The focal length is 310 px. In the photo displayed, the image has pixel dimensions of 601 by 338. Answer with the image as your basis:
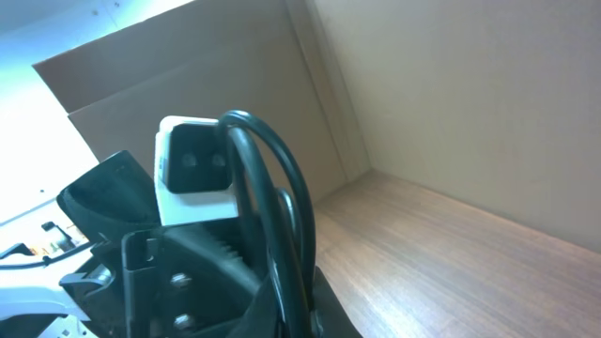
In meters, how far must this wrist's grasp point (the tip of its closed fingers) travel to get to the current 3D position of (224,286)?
0.062

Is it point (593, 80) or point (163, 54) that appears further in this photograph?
point (163, 54)

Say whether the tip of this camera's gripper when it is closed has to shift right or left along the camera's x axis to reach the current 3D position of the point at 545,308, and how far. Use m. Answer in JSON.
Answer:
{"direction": "right", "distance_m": 0.420}

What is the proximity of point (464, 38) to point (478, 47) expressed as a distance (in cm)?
3.3

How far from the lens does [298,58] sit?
97.3 cm

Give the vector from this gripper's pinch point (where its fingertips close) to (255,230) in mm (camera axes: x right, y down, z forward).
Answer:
(-24, 1, 83)

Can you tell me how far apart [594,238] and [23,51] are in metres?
2.543

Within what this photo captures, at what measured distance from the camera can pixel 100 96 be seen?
0.814 meters

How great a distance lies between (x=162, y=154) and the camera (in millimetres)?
176

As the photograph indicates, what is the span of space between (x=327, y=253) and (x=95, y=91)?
76.6 centimetres

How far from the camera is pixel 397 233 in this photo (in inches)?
31.79

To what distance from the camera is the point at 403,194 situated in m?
0.945

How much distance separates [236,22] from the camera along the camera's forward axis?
0.890 meters

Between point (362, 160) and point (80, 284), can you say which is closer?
point (80, 284)

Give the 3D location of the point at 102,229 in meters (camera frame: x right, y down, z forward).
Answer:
(-0.146, 0.046, 0.227)

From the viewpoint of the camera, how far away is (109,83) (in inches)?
32.05

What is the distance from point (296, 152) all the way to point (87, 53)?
0.646 m

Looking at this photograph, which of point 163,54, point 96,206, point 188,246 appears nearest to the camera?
point 188,246

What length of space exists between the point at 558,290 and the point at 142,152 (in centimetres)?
100.2

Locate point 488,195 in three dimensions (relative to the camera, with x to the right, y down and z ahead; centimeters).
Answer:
(46.3, 6.6, 73.1)

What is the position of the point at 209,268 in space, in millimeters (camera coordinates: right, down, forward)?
(-42, 48, 145)

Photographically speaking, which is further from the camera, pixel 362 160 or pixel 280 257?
pixel 362 160

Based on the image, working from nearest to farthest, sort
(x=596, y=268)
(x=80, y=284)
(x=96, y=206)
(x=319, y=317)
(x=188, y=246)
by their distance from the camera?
(x=319, y=317)
(x=188, y=246)
(x=96, y=206)
(x=80, y=284)
(x=596, y=268)

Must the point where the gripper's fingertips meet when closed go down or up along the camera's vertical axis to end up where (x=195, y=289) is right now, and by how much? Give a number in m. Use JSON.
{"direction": "down", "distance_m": 0.027}

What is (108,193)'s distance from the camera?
226 mm

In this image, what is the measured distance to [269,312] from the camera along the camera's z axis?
0.208ft
